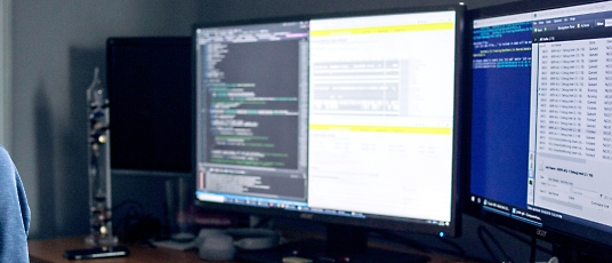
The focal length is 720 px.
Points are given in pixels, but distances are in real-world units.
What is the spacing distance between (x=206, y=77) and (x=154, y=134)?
332 mm

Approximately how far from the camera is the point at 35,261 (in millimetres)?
1739

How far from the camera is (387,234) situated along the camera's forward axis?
6.27ft

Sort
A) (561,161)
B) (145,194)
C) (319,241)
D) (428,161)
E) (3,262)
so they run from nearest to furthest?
(3,262), (561,161), (428,161), (319,241), (145,194)

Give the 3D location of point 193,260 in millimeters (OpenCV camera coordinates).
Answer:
(-275, 314, 1755)

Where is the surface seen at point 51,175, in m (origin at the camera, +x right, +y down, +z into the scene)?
(-0.75, 0.13, 2.07)

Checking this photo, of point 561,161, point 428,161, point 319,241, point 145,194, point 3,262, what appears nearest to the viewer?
point 3,262

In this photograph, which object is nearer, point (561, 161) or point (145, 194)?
point (561, 161)

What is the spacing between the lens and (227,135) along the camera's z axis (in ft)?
5.88

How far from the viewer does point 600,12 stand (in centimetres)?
112

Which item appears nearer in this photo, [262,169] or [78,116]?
[262,169]

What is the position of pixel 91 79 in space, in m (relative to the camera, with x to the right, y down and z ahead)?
(-0.65, -0.16, 2.16)

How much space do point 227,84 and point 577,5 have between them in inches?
34.6

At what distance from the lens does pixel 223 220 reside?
2000mm

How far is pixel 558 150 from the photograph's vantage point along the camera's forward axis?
47.7 inches

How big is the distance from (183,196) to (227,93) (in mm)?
391

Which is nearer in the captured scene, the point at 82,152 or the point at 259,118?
the point at 259,118

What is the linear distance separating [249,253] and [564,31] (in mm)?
902

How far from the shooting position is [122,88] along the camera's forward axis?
80.8 inches

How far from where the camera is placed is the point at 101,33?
7.16 ft

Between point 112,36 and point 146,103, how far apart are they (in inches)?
11.8

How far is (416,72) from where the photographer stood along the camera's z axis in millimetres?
1506

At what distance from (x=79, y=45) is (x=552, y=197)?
4.77 ft
